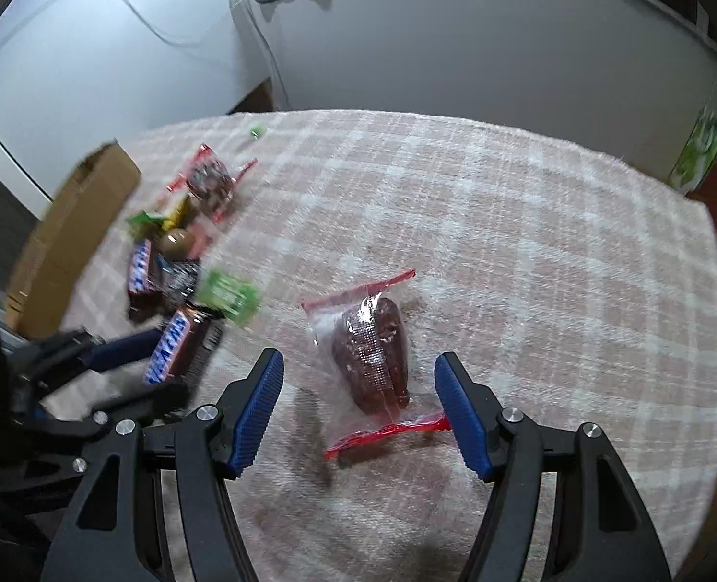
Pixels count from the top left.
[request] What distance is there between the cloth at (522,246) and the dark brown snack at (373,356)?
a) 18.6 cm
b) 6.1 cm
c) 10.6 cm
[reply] c
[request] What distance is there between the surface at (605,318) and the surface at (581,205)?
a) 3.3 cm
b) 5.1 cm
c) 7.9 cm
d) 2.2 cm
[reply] c
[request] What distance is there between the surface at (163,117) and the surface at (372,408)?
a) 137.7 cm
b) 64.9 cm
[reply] b
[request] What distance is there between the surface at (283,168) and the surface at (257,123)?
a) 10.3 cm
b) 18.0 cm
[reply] a
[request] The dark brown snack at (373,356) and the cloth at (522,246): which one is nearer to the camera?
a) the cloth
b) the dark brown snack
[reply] b
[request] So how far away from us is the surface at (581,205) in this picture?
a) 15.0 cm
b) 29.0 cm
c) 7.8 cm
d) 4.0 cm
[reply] a
